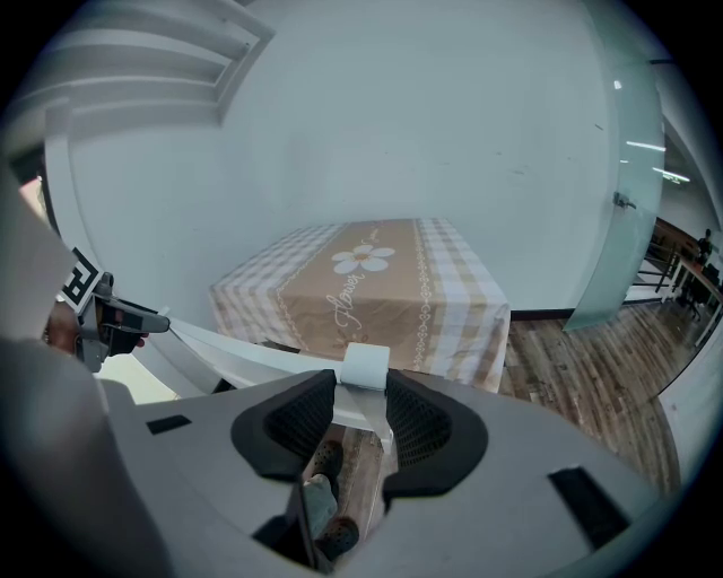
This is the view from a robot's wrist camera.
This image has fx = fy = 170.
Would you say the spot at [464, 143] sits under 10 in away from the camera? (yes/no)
No
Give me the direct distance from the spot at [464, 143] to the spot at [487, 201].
11.6 in
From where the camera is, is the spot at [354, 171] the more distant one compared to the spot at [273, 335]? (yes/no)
Yes
